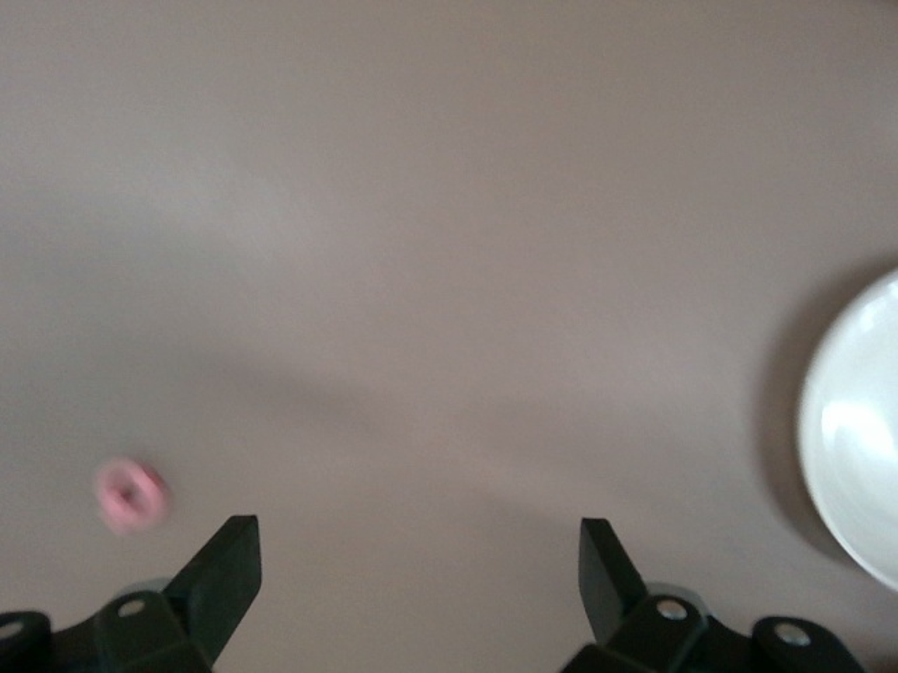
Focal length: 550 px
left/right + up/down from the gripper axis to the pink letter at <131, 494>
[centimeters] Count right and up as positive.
-18.2, -4.2
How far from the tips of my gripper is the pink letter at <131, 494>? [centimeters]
24.2
